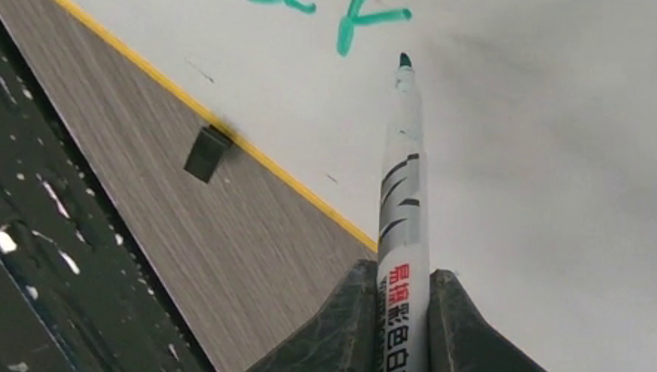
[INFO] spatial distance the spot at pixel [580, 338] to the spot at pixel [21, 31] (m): 0.288
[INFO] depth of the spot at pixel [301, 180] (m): 0.292
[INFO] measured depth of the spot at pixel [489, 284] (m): 0.261
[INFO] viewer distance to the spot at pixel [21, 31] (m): 0.324
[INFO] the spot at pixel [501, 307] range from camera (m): 0.268
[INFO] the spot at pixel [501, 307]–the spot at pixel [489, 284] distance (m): 0.015
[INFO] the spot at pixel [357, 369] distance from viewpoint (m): 0.087
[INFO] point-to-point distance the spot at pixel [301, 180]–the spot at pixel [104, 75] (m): 0.110
